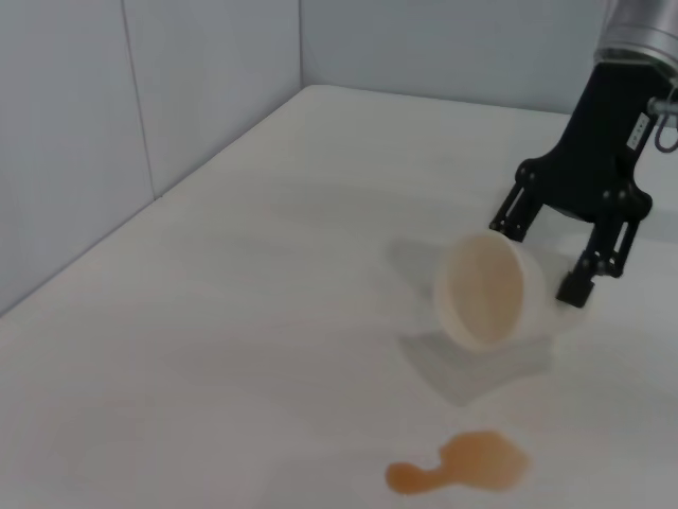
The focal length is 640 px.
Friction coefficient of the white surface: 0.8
Q: The grey wall located at column 126, row 116 is how far from the camera in cm?
A: 58.5
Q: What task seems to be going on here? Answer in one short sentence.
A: The gripper seems to be handling a tipped white cup near an orange-brown patch that looks like a spill.
Q: What distance is the spot at pixel column 478, row 323 from the camera at in cm?
A: 43.4
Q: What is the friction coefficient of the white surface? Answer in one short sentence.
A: The friction coefficient of the white surface is 0.8.
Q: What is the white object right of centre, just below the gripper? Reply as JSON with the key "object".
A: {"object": "cup"}
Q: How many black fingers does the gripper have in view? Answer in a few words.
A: Two fingers
